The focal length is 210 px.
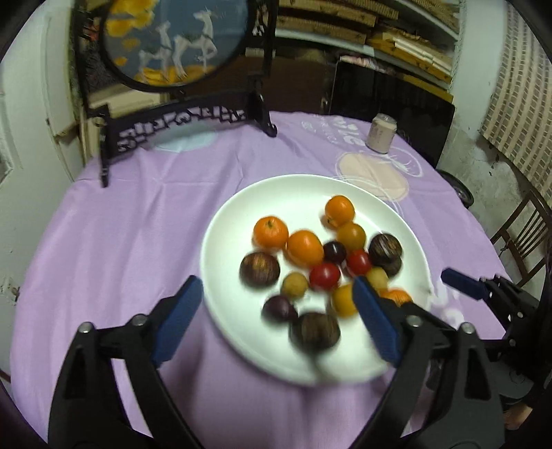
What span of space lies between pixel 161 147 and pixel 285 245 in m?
0.352

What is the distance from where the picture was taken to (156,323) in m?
0.066

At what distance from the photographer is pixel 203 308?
0.590ft

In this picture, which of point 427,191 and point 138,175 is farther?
point 427,191

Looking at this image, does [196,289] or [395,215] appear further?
[395,215]

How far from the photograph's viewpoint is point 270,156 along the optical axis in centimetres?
38.8

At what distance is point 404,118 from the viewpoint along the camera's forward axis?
1.042m

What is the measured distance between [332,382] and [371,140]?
50.5cm

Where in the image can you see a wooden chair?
(520,235)

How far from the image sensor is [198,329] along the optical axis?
0.165 meters

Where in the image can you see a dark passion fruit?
[385, 246]

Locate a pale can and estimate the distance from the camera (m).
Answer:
(381,133), 0.432 m

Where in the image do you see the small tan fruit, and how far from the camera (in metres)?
(294, 284), 0.186 metres

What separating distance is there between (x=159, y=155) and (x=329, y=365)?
1.425 feet

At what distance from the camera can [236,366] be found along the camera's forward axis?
0.150 meters

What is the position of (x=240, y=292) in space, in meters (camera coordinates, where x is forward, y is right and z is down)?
(0.191, -0.034, 0.069)

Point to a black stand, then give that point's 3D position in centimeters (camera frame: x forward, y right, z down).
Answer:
(179, 117), at (37.3, -20.0, -21.2)

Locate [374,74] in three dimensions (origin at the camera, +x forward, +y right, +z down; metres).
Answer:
(0.856, 0.534, -0.783)

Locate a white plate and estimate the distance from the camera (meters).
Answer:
(238, 207), 0.243 meters

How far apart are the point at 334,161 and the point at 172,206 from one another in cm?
30.5

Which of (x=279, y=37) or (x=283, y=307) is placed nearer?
(x=283, y=307)

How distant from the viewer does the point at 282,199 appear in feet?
0.909

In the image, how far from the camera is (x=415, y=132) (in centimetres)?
110.0
